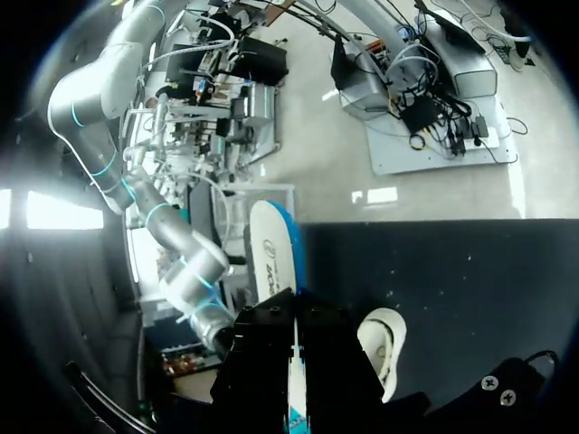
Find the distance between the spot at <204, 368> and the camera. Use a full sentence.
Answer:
From the lens, the spot at <204, 368> is about 266.2 centimeters away.
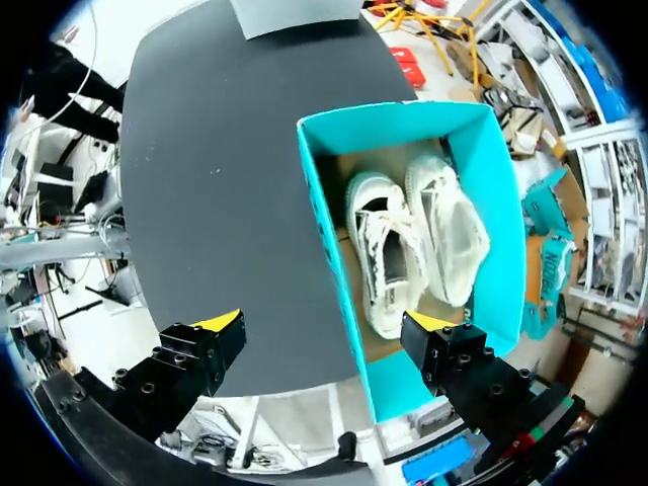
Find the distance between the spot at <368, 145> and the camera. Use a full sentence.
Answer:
From the lens, the spot at <368, 145> is about 31.6 centimeters away.
